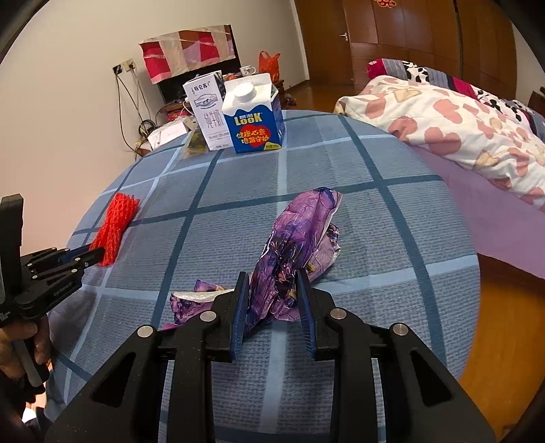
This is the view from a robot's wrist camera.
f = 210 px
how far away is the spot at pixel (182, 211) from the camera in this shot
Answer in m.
0.240 meters.
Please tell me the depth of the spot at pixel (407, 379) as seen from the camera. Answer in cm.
3.9 centimeters.
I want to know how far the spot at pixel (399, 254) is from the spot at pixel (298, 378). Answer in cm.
11.2 centimeters.
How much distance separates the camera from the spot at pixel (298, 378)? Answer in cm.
10.0 centimeters.
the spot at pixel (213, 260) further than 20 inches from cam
No.
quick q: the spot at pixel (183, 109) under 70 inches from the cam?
Yes.
